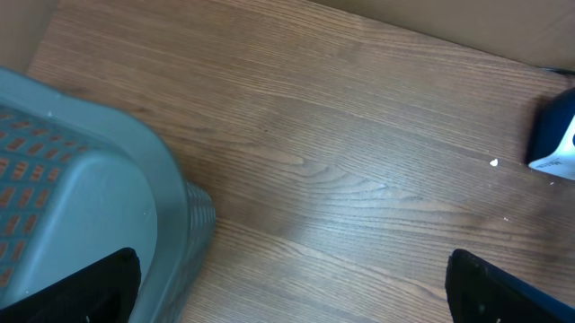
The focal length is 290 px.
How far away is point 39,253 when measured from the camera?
413mm

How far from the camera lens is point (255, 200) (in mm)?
440

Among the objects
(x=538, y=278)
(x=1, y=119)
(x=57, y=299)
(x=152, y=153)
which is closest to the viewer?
(x=57, y=299)

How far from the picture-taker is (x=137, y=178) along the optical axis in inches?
16.81

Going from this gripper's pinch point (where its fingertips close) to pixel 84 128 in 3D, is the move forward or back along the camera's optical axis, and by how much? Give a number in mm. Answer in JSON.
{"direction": "forward", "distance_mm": 75}

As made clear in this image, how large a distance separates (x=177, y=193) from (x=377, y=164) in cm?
34.4

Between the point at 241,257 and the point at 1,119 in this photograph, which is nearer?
the point at 1,119

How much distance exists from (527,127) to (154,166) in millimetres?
532

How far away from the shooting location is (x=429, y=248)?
1.405 feet

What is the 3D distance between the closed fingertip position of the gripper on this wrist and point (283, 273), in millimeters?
355

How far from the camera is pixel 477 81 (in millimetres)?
458

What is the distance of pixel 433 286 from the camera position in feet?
1.38

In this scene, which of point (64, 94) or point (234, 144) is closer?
point (64, 94)

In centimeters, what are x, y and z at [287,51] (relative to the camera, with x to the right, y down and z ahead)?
(-0.4, -17.9, 47.0)

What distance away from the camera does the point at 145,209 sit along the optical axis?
16.59 inches

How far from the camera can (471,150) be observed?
0.45m

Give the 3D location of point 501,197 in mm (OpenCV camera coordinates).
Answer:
(320, 53, 435)

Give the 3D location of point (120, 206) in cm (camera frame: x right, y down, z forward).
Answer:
(-24.6, 6.4, 42.3)

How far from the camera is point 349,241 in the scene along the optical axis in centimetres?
43.1

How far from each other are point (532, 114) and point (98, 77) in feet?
2.27

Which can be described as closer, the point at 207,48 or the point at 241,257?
the point at 241,257

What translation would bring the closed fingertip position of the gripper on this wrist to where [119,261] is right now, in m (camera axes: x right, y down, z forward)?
(-0.049, -0.005, -0.011)

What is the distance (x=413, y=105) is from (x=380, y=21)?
15.0 cm

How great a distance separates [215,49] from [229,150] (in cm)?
16.8

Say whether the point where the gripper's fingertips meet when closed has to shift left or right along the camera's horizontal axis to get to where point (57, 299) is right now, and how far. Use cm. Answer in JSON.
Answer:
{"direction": "left", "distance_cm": 5.0}

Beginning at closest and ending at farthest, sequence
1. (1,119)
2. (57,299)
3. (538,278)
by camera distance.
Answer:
(57,299), (1,119), (538,278)

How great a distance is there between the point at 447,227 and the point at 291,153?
0.26 m
